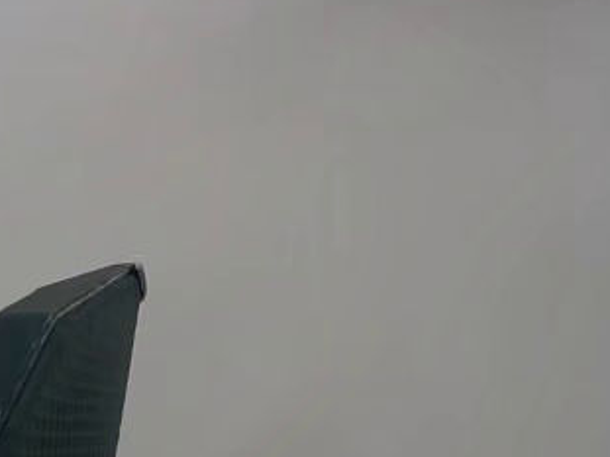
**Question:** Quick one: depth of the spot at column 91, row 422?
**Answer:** The spot at column 91, row 422 sits 0.080m from the camera.

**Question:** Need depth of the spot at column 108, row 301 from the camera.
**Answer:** Relative to the camera, the spot at column 108, row 301 sits at a depth of 0.089m.

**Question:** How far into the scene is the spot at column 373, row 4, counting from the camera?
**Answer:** The spot at column 373, row 4 appears at a camera distance of 0.325m.

